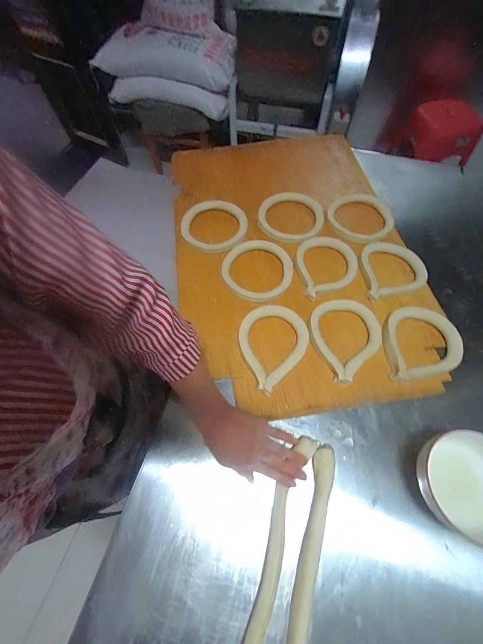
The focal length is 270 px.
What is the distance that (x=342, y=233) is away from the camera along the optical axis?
667 millimetres

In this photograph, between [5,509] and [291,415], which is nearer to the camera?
[5,509]

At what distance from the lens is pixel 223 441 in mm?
407

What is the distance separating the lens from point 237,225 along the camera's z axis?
0.688 m

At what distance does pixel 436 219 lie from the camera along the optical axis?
3.166ft

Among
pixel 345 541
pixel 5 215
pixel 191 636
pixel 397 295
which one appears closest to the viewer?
pixel 5 215

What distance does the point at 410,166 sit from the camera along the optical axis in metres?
0.831

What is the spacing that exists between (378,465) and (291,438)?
0.154 metres

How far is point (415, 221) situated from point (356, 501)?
1.005 m

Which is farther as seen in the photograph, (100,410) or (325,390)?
(325,390)

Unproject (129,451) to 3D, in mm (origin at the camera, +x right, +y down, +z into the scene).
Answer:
(-190, 218, 454)

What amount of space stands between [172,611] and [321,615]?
20.2 centimetres

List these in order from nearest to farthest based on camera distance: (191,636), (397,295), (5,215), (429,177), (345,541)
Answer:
(5,215) < (191,636) < (345,541) < (397,295) < (429,177)

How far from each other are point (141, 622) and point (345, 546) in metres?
0.298

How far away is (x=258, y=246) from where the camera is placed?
2.014ft

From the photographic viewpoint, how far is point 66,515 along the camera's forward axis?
0.362 m

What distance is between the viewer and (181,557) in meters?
0.396

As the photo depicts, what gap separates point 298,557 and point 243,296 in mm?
441

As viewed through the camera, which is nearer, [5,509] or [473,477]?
[5,509]

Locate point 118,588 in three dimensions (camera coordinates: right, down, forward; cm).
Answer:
(-16.8, 36.4, 36.7)

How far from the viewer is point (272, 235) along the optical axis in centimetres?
65.1

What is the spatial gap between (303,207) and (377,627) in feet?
2.592

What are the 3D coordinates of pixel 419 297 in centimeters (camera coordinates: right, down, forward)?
(37.8, -5.1, 56.9)
